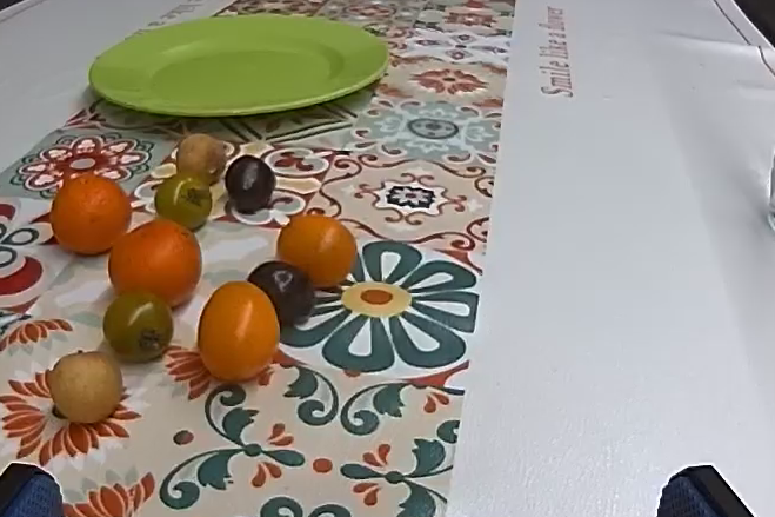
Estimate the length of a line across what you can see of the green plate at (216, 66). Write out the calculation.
Real span ~ 22.0 cm
Opposite edges: (89, 74), (389, 56)
Span in the image = sqrt((389 - 89)**2 + (74 - 56)**2) = 301 px
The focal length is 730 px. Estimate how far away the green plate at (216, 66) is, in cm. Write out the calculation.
Depth = focal length * real span / span in the image = 730 * 22.0 / 301 = 53.4 cm
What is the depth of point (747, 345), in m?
0.285
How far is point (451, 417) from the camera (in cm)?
25.4
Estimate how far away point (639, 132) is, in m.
0.467
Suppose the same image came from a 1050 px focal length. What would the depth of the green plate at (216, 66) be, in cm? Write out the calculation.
Depth = focal length * real span / span in the image = 1050 * 22.0 / 301 = 76.7 cm
